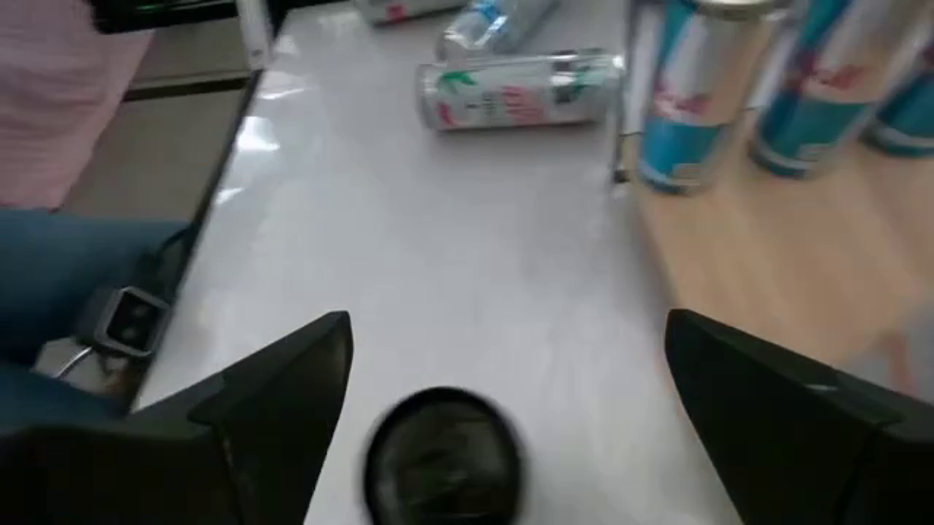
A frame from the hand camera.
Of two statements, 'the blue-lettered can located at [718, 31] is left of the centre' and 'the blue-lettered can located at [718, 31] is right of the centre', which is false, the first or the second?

the first

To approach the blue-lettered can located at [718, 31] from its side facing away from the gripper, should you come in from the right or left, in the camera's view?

right

